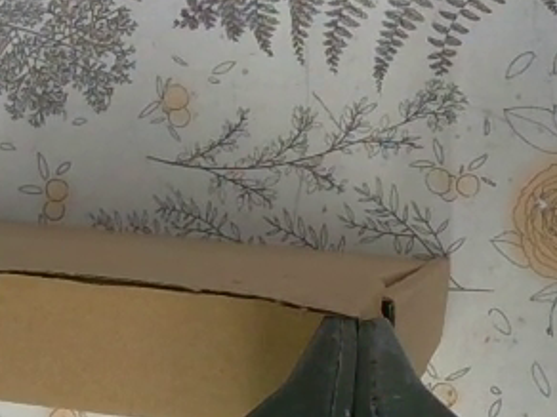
Which of point (x=290, y=183) and point (x=321, y=347) is at the front, depth-wise? Answer: point (x=321, y=347)
At what distance from the camera does point (x=319, y=90) appear, in cm? Roughly is fine. Answer: 31
Okay, point (x=67, y=345) versus point (x=428, y=10): which one's closer to the camera? Answer: point (x=67, y=345)
Please compute the straight-line distance between point (x=16, y=122) and point (x=321, y=347). I need it in cm. Roughly is fine. Answer: 25
For this image, determine the depth of point (x=16, y=122). I need it in cm. Roughly is fine. Answer: 34
Work out how far point (x=319, y=90) is from point (x=290, y=183). I need it in cm. Roughly is fine. Answer: 4
In this picture, how far from the camera is point (x=191, y=305), in cm? Roughly is fine. Answer: 17
